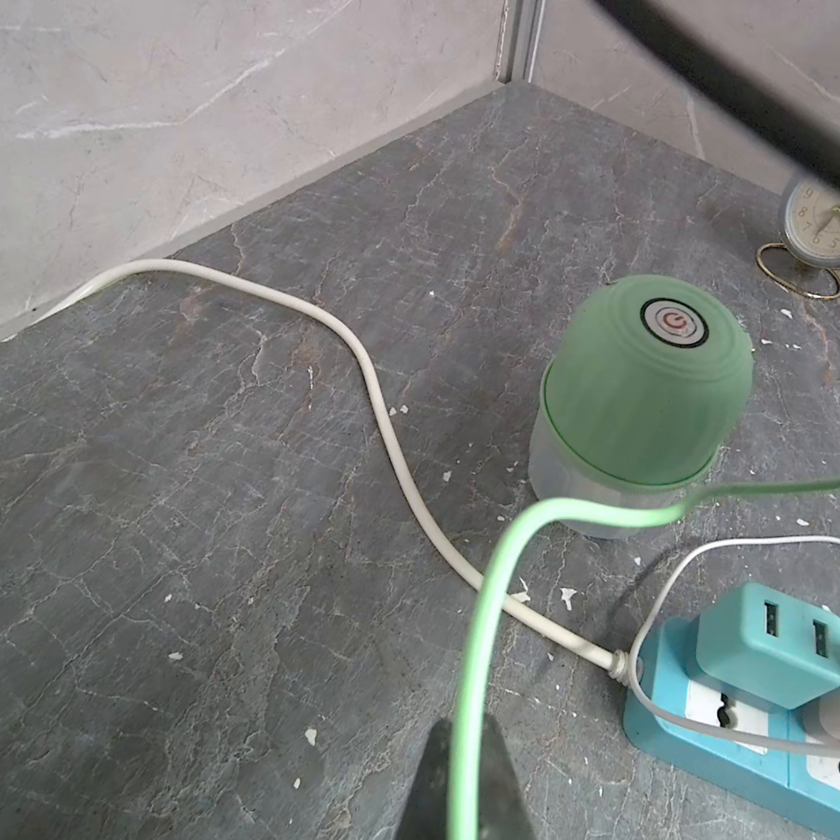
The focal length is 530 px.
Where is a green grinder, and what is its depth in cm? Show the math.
Position in the image: (648, 373)
Endpoints: (544, 376), (741, 411)
Apparent size = √((741 - 544)² + (411 - 376)²) = 200 px
Physical size ≈ 8.4 cm
Distance = focal length × physical size / apparent size = 530 × 8.4 / 200 = 22.3 cm
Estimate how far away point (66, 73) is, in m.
0.315
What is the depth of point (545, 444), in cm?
27.0
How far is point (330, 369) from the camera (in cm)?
33.7
